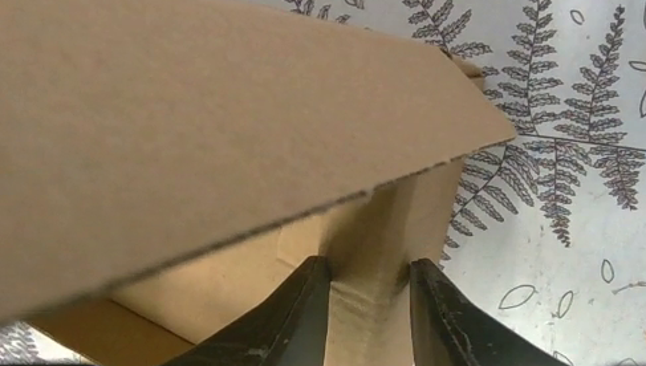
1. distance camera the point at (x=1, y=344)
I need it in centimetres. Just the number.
31.2
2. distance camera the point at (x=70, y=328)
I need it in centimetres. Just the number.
23.6
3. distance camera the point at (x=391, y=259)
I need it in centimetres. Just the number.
13.9
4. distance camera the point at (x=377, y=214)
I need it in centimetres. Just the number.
13.8
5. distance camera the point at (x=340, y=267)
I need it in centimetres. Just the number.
14.7
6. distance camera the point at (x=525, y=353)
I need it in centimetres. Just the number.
8.2
